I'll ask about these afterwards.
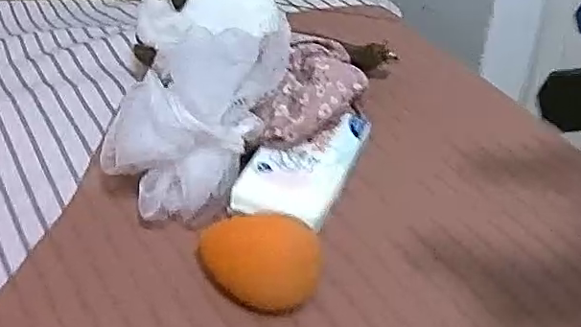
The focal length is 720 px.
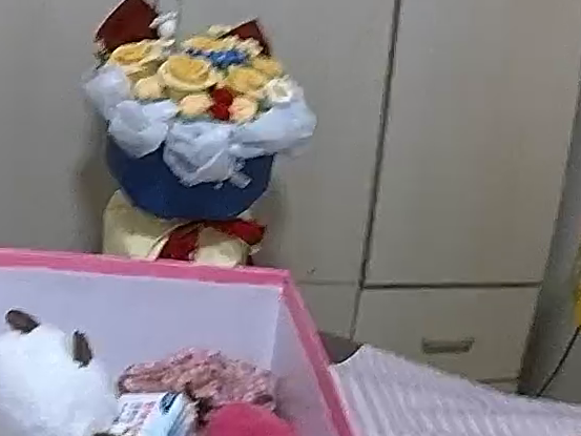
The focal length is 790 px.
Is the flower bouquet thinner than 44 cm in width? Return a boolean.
true
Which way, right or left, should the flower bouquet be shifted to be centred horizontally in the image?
right
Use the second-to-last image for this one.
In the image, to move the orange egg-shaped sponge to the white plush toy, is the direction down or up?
up
